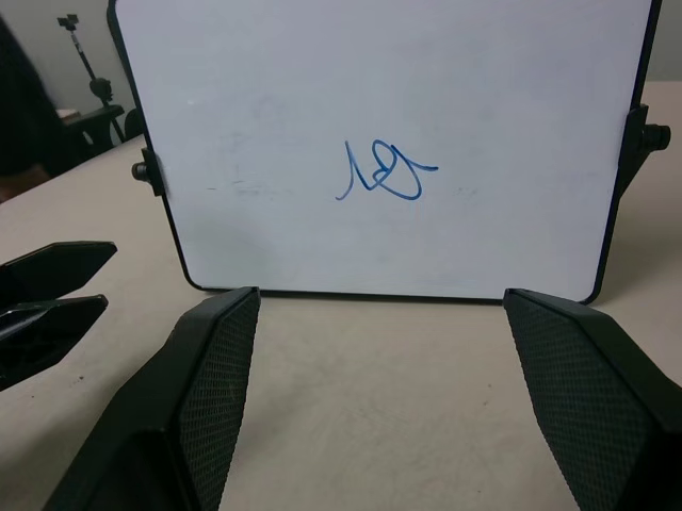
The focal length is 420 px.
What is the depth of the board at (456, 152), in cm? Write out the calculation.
True size ≈ 29.4 cm
Edge pixels: (143, 152), (651, 152)
Size in pixels = 651 − 143 = 508 px
Depth = focal length × true size ÷ size in pixels = 420 × 29.4 ÷ 508 = 24.3 cm
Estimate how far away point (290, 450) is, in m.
0.20
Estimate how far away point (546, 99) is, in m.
0.21
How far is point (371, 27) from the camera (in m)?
0.21
